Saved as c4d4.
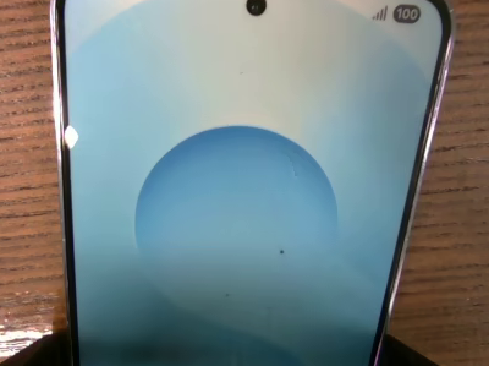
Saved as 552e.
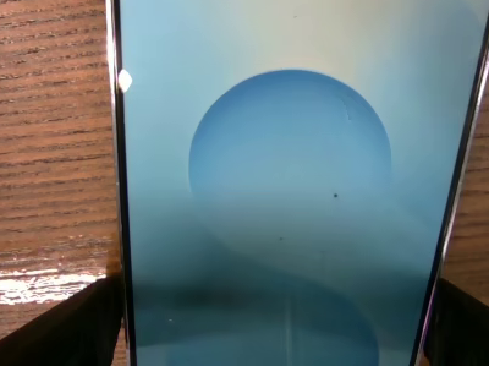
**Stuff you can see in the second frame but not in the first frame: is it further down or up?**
down

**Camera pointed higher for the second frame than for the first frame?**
no

